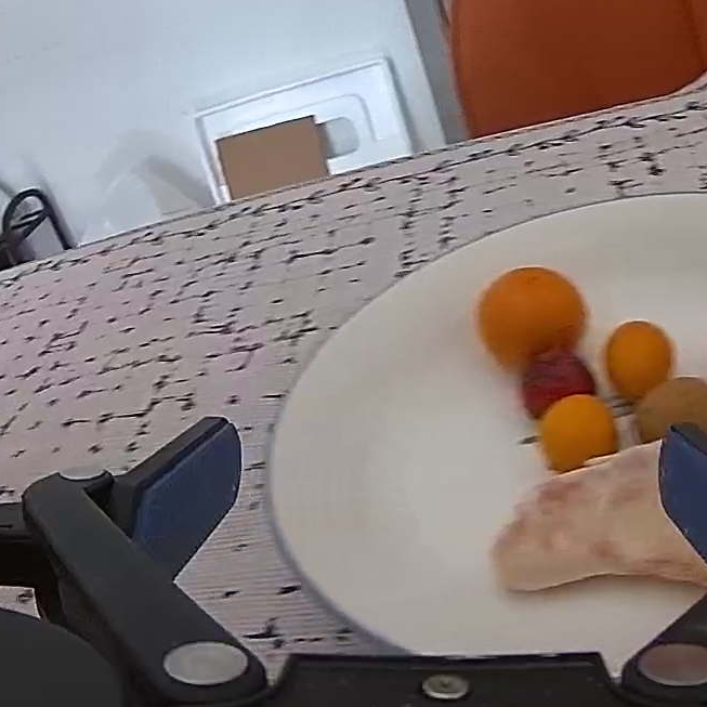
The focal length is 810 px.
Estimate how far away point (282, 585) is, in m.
0.230
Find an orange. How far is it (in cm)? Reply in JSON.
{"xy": [533, 311], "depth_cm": 27.1}
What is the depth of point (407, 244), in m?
0.411
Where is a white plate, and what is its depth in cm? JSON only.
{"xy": [401, 462], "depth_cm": 25.3}
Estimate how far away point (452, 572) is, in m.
0.213
